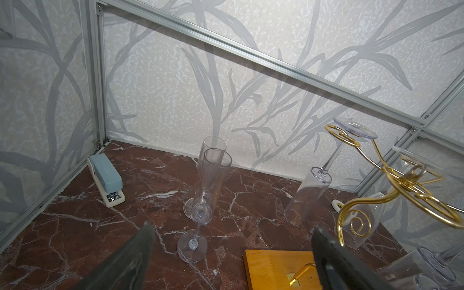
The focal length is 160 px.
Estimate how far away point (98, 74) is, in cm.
47.0
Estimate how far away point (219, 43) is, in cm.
46.1
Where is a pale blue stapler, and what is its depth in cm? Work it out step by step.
Location: (107, 177)
Opposite edges: (96, 154), (118, 204)
Size in pixels = √((118 − 96)² + (204 − 154)²) = 55 px
True size ≈ 14.1 cm
Distance = focal length × true size ÷ size in pixels = 160 × 14.1 ÷ 55 = 41.0 cm
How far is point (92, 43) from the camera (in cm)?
43.4
